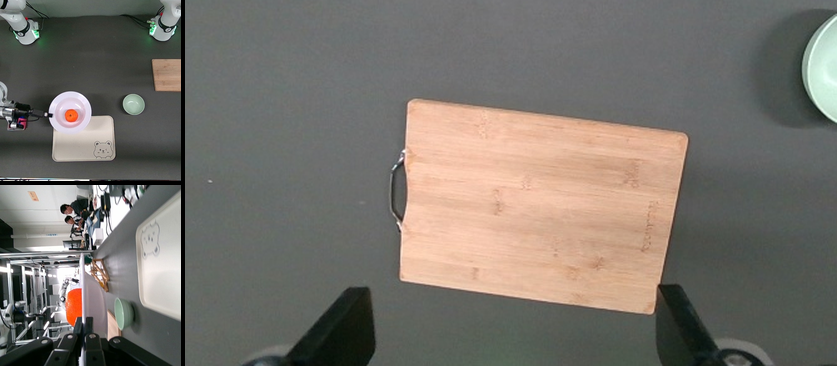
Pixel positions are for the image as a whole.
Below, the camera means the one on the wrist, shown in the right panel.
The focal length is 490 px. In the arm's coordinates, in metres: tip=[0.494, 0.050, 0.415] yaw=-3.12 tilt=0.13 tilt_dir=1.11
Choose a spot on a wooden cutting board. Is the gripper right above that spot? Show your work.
Wooden cutting board: at (541, 221)
Spot straight below the gripper: (560, 114)
Offset right in the image ≈ -0.025 m
Offset up in the image ≈ -0.131 m
Image right, in the arm's axes = (cos(yaw), sin(yaw)) = (cos(-3.12), sin(-3.12)) = (-1.000, -0.022)
Image up, in the arm's axes = (-sin(yaw), cos(yaw)) = (0.022, -1.000)
Move = offset right × image right + offset up × image up = -0.025 × (-1.000, -0.022) + (-0.131) × (0.022, -1.000) = (0.022, 0.132) m
Target = tip + move = (0.494, 0.050) + (0.022, 0.132) = (0.516, 0.182) m
Distance to move = √(0.022² + 0.132²) = 0.134 m
Lined up (within 0.02 m)? 0.134 ≥ 0.02, so no
